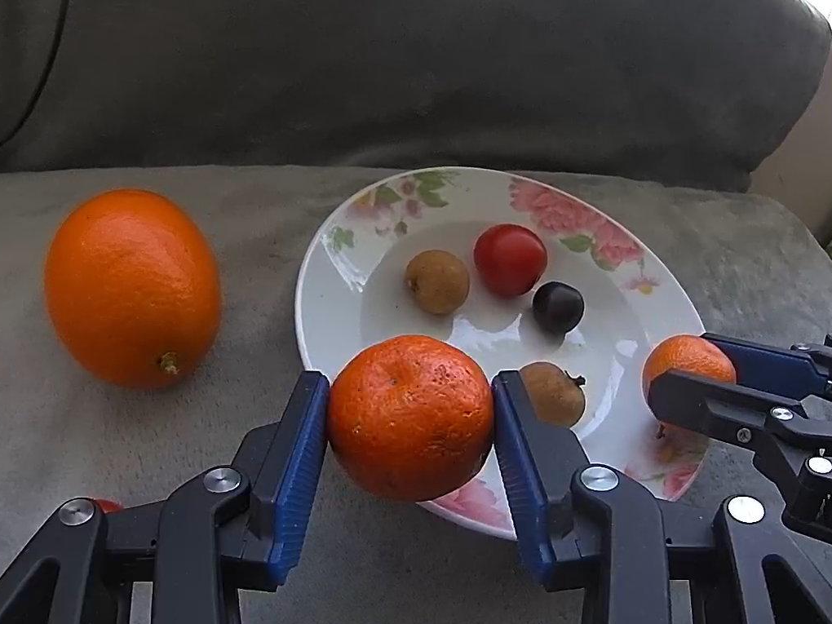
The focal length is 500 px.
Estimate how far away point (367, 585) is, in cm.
13.1
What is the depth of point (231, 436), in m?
0.156
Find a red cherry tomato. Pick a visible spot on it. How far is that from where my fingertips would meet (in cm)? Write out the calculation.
Where the fingertips would meet: pixel (411, 386), depth ≈ 13.1 cm
Red cherry tomato: pixel (508, 252), depth ≈ 21.4 cm
Forward = object depth - fingertip depth = 21.4 - 13.1 = 8.3 cm
Right of the fingertips ≈ 4.2 cm
Down from the fingertips ≈ -3.6 cm
Straight-line distance = √(forward² + right² + down²) = √(8.3² + 4.2² + (-3.6)²) = 10.0 cm
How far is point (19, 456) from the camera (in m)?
0.125
